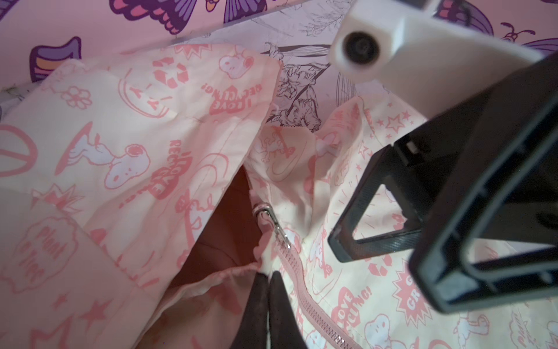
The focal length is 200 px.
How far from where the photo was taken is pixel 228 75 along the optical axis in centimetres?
17.9

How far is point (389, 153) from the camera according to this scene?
128 millimetres

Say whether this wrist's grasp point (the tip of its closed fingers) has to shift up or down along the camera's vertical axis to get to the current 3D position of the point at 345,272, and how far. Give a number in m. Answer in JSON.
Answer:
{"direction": "down", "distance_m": 0.043}

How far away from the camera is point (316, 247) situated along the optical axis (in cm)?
17.7

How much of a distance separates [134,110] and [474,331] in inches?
14.37

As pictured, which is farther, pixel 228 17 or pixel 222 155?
pixel 228 17

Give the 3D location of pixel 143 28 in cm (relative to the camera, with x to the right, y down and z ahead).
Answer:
(-14.9, -15.7, 22.9)

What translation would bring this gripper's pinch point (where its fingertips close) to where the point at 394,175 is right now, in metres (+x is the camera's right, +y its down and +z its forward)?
(0.080, -0.048, 0.031)

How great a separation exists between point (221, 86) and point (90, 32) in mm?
151

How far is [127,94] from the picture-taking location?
151mm

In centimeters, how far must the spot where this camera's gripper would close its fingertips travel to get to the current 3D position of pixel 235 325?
4.3

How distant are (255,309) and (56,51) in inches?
10.97

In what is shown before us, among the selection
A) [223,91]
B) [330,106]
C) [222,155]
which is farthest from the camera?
[330,106]

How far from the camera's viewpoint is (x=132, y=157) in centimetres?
14.0

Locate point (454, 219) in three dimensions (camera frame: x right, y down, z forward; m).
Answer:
(0.054, 0.013, 0.057)

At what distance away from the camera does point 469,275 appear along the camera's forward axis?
5.5cm

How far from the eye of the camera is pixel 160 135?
150 mm

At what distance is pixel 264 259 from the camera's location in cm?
9.4

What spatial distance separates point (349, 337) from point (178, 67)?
0.866 ft

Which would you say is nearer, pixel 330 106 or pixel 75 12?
pixel 75 12

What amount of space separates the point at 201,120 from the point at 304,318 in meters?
0.169

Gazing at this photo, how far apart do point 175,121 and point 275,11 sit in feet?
0.968

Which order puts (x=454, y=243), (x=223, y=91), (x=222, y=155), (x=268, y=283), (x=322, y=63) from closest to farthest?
1. (x=454, y=243)
2. (x=268, y=283)
3. (x=222, y=155)
4. (x=223, y=91)
5. (x=322, y=63)

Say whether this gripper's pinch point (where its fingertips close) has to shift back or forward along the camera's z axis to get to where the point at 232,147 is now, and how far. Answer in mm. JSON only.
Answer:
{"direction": "forward", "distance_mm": 45}

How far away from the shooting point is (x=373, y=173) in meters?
0.126

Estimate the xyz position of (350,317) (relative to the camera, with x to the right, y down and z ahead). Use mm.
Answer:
(72, 124, 177)

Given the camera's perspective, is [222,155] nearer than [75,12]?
Yes
